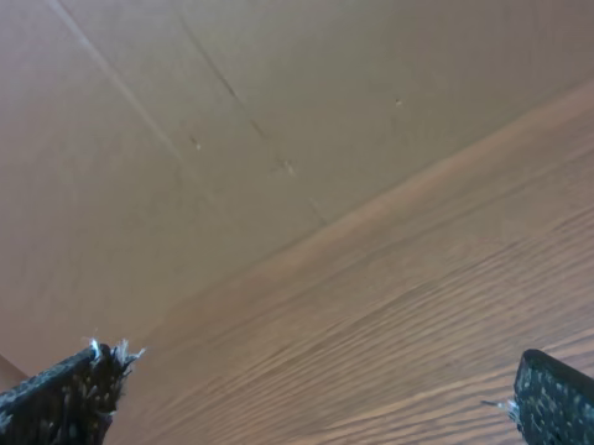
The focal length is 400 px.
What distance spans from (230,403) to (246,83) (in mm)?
421

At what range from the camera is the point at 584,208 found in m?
0.33

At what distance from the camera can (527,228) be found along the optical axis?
358mm

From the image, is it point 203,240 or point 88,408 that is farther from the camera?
point 203,240

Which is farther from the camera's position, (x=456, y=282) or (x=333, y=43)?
(x=333, y=43)

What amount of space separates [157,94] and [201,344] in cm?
37.6

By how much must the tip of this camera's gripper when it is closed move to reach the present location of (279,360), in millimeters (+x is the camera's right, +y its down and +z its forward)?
(-25, 117, 348)

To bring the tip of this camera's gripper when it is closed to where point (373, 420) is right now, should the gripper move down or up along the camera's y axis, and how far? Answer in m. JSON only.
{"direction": "down", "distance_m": 0.117}

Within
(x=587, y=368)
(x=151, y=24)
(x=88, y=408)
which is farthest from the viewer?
(x=151, y=24)

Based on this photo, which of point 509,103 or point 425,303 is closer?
point 425,303

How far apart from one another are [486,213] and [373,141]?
0.730ft

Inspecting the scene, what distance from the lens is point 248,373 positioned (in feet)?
1.51

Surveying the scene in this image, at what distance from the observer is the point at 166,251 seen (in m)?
0.74

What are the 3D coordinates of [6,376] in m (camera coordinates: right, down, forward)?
(-0.682, 0.363, 0.986)

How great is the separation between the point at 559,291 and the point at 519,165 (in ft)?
0.69

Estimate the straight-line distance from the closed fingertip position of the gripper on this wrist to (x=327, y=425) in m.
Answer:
0.27

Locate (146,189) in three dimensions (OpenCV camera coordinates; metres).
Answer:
(-0.251, -0.055, 0.689)

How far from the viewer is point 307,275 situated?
0.56 m

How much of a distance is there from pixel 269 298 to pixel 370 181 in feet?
0.77

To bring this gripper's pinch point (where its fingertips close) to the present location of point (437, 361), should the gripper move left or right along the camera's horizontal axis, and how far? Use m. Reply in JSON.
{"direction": "right", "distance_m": 0.104}

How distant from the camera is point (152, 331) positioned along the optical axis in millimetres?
777

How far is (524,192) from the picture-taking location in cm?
40.4

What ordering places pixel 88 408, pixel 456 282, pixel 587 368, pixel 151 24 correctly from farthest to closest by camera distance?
pixel 151 24, pixel 456 282, pixel 587 368, pixel 88 408

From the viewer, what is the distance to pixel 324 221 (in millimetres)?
660

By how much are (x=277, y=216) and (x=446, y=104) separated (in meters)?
0.31

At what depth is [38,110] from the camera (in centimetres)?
65.4

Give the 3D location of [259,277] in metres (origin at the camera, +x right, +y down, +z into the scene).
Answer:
(-0.060, 0.090, 0.663)
